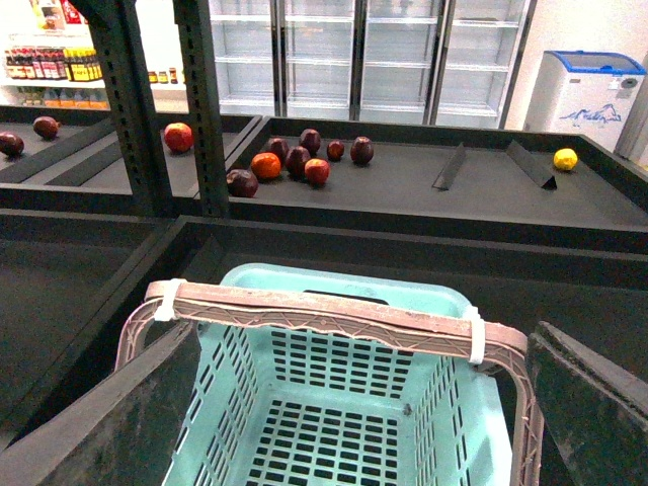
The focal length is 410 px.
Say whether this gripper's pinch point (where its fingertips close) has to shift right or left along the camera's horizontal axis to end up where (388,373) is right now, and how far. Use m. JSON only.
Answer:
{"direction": "right", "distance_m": 0.076}

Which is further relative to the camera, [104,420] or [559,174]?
[559,174]

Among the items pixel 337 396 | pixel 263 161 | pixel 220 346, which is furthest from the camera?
pixel 263 161

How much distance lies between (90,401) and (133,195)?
890mm

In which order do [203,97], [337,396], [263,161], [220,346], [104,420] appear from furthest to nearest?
[263,161], [203,97], [337,396], [220,346], [104,420]

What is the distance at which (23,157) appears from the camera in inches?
54.13

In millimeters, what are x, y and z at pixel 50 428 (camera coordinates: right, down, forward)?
(-42, 28, 62)

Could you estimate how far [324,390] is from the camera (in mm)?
557

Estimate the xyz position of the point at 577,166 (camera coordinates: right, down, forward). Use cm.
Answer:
(89.7, -28.8, 141.5)

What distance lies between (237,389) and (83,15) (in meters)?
0.652

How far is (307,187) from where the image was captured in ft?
4.013

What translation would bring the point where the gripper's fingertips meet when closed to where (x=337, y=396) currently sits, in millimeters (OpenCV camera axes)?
(11, 183, 454)

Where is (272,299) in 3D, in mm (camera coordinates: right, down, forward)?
(-34, 34, 270)

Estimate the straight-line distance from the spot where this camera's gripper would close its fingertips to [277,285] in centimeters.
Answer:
40.0

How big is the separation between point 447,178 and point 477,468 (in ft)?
3.478

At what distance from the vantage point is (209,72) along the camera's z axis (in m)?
0.718

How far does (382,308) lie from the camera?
0.256 meters

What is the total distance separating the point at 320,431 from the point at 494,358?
33.3 cm

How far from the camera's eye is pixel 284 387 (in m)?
0.562

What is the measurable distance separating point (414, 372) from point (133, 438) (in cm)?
48.6

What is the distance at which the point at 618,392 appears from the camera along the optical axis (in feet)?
0.238

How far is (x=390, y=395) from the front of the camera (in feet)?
1.784

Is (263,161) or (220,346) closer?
(220,346)

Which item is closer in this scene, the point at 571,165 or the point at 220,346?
the point at 220,346

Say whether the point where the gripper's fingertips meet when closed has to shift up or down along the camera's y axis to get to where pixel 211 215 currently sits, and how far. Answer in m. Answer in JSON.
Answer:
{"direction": "up", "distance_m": 0.094}

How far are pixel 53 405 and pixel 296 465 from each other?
30.5cm

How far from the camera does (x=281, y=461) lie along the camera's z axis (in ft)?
1.583
